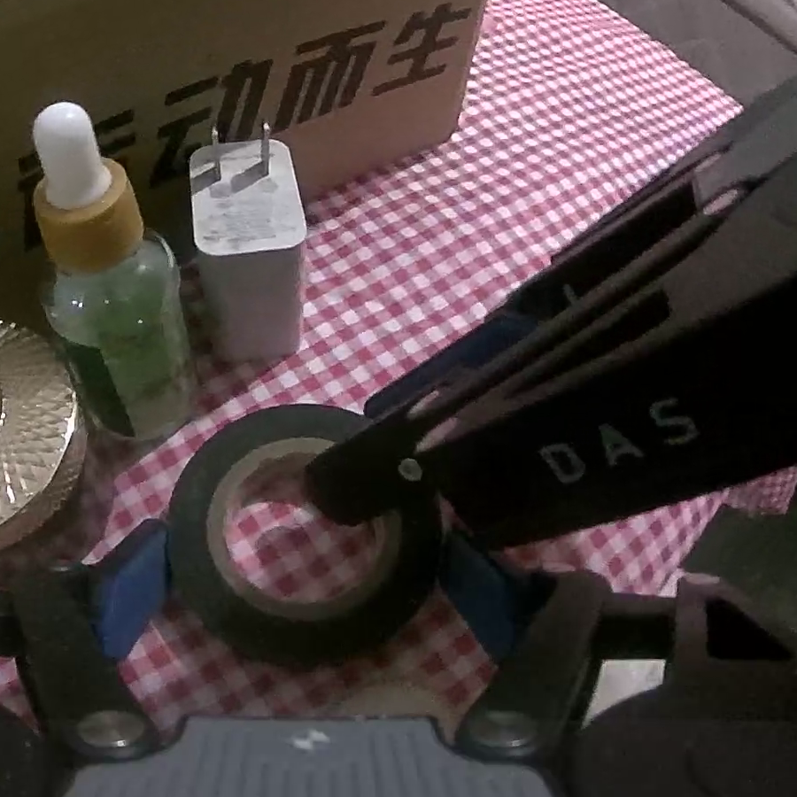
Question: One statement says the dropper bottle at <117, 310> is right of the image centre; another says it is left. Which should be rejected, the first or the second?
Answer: the first

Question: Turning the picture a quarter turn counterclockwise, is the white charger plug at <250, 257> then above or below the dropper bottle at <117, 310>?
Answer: above

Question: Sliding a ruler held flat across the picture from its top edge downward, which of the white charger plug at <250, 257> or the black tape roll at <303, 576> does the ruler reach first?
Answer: the white charger plug

